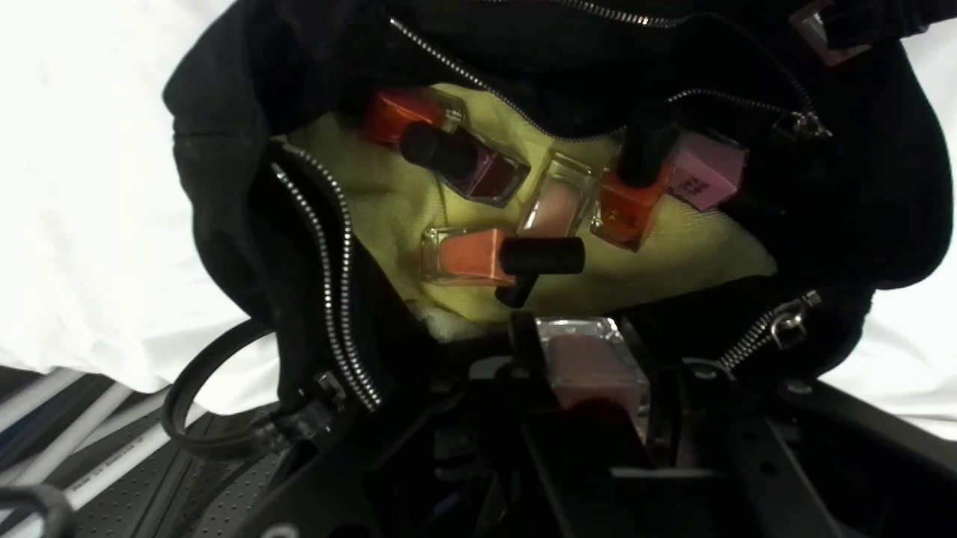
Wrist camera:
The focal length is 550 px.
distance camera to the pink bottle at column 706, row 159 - 24.9 cm
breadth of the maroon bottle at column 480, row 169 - 2.6 cm
